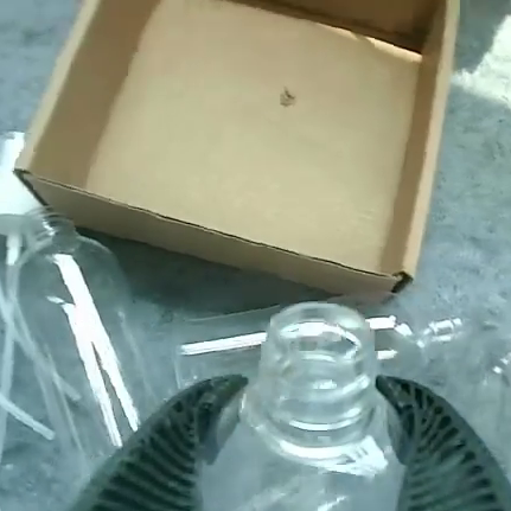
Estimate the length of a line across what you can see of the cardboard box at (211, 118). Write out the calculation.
True size ≈ 15.3 cm
Opposite edges: (45, 93), (437, 152)
Size in pixels = √((437 − 45)² + (152 − 93)²) = 396 px
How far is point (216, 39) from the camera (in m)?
0.269
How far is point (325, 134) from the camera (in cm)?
26.1
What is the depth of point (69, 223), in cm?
23.0
